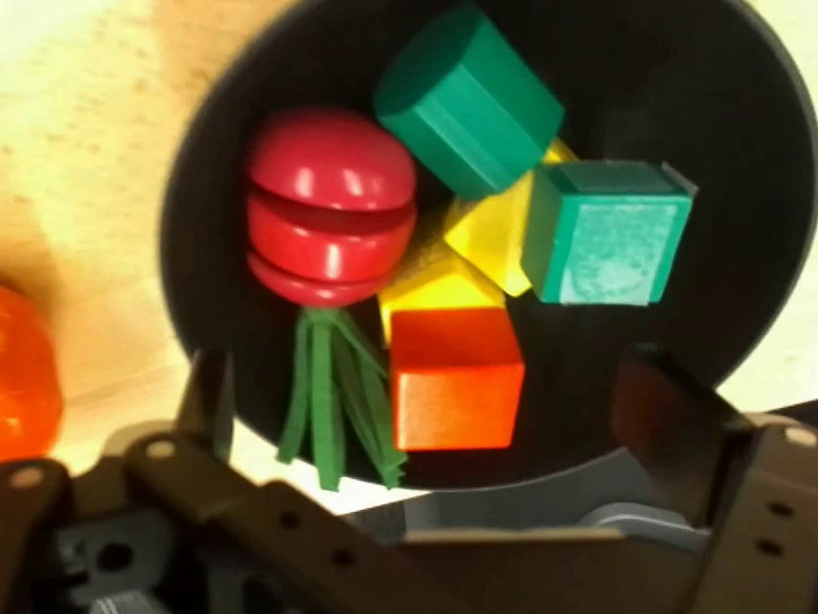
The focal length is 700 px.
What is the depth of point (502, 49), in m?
0.189
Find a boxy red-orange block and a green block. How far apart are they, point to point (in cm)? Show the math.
Boxy red-orange block: pixel (456, 355), depth ≈ 20.8 cm
Green block: pixel (608, 206), depth ≈ 18.2 cm
Difference in the image plane ≈ 5.2 cm
Depth difference = 20.8 − 18.2 = 2.6 cm
Distance = √(difference in the image plane² + depth difference²) = √(5.2² + 2.6²) = 5.8 cm
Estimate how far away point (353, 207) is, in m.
0.201
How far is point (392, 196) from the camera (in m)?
0.203
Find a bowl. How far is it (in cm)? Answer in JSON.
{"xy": [730, 131], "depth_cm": 18.4}
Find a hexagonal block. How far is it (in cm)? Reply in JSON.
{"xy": [486, 222], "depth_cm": 21.5}
